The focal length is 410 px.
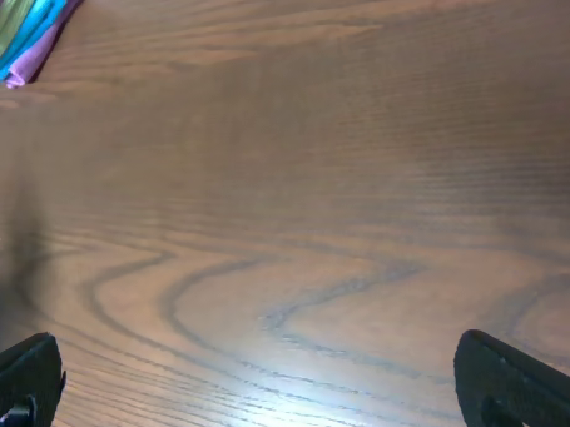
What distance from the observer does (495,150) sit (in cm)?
25.9

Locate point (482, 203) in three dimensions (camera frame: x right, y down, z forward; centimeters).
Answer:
(11.9, -0.6, 25.5)

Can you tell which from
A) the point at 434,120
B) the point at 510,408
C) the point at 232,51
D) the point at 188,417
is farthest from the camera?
the point at 232,51

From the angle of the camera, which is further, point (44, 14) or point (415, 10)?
point (44, 14)

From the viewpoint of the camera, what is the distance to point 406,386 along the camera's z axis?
24.8 centimetres

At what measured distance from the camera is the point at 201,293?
1.045 feet

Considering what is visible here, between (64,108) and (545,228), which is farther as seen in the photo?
(64,108)

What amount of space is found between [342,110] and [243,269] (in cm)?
14.0

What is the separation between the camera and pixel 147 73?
404 mm

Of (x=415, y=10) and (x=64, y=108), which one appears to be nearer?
(x=415, y=10)

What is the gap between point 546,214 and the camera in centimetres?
24.1

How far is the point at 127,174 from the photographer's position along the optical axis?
38.2cm

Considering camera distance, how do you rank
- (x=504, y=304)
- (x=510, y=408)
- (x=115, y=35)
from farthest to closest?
1. (x=115, y=35)
2. (x=504, y=304)
3. (x=510, y=408)

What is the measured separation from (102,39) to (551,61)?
1.415 feet

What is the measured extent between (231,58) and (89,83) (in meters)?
0.19

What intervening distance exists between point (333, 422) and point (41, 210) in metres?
0.36

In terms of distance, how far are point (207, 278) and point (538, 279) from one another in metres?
0.22

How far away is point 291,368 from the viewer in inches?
10.90

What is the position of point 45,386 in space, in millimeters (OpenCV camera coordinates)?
(-53, 38, 85)

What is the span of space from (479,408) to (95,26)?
0.52 meters

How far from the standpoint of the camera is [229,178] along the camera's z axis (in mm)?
333

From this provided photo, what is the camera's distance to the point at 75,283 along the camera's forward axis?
0.38m

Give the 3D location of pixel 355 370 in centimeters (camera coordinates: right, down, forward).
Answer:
(4.4, 9.9, 26.1)
